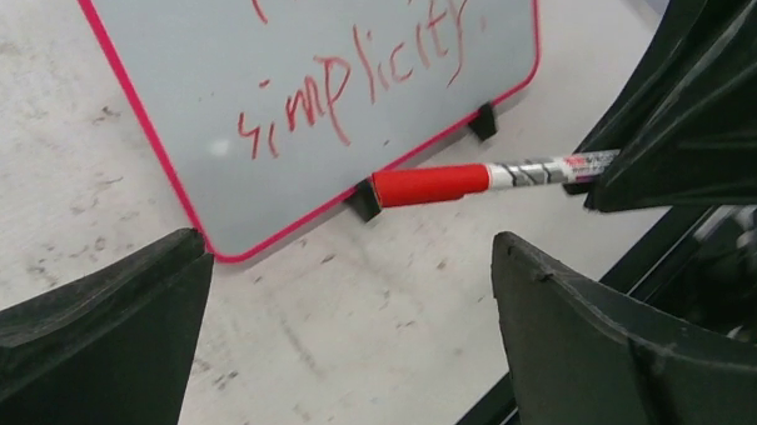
The gap between the jaw tips and the whiteboard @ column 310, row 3 is about 9.5 inches.
To bring the tool in line with the marker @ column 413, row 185, nudge it right.
For the fingertips to be even with the marker, the arm must advance 1.2 inches.
